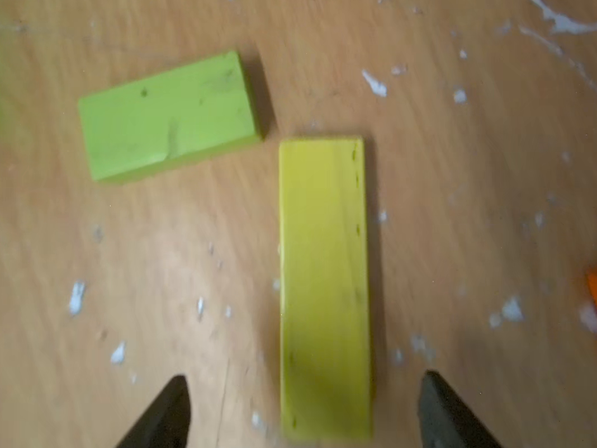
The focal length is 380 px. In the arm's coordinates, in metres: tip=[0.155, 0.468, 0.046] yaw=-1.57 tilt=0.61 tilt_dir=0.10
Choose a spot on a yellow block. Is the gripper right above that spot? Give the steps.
Yellow block: pixel (325, 283)
Where the gripper would land: (300, 366)
Error right in the picture ≈ 0.008 m
Error up in the picture ≈ 0.023 m
Picture right, in the arm's axes = (cos(yaw), sin(yaw)) = (cos(-1.57), sin(-1.57)) = (0.001, -1.000)
Picture up, in the arm's axes = (-sin(yaw), cos(yaw)) = (1.000, 0.001)
Move = error right · picture right + error up · picture up = 0.008 · (0.001, -1.000) + 0.023 · (1.000, 0.001) = (0.023, -0.008) m
Target = tip + move = (0.155, 0.468) + (0.023, -0.008) = (0.178, 0.460) m
Distance to move = √(0.023² + (-0.008)²) = 0.024 m
Lined up (within 0.02 m)? 0.024 ≥ 0.02, so no
